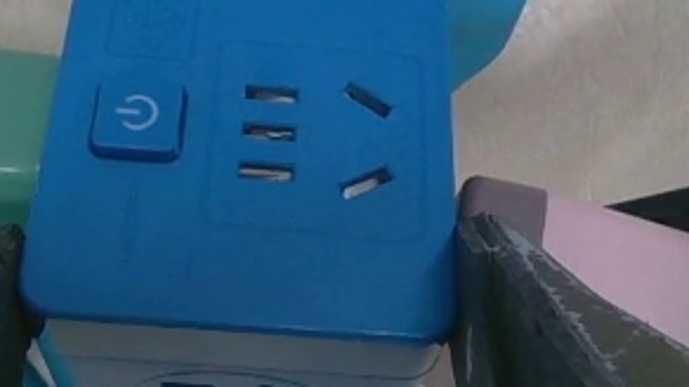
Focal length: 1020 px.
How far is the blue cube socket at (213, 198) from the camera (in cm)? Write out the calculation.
True size ≈ 5.7 cm
Endpoints: (39, 186), (453, 215)
Size in the image = √((453 − 39)² + (215 − 186)²) = 415 px
Distance = focal length × true size / size in the image = 1020 × 5.7 / 415 = 14.0 cm
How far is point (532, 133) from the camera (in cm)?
24.9
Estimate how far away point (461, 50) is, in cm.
20.4
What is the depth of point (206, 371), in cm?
14.8
